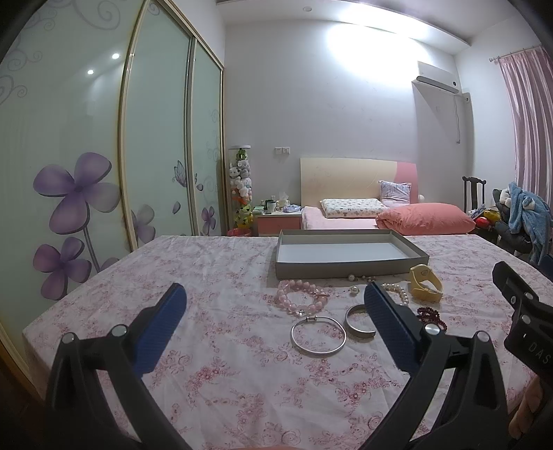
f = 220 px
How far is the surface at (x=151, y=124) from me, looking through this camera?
1.03 m
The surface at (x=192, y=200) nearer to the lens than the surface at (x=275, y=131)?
Yes
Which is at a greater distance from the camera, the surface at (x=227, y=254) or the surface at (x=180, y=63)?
The surface at (x=180, y=63)
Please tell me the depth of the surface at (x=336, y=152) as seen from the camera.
2.27 m
